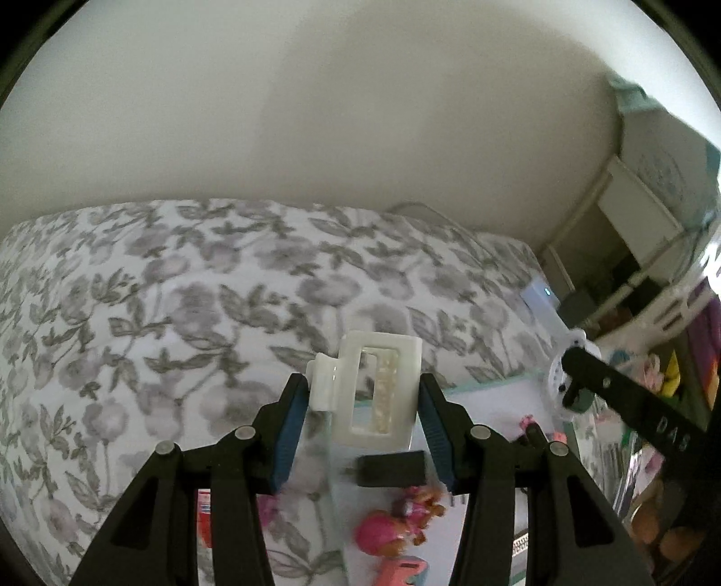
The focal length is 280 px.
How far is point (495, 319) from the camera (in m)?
0.348
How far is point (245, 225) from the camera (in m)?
0.343
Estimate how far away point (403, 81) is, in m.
0.275
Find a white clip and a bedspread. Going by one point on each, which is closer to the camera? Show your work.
White clip: at (396, 353), depth ≈ 11.8 cm
Bedspread: at (151, 322), depth ≈ 24.1 cm
Depths: 11.8 < 24.1
Closer: white clip
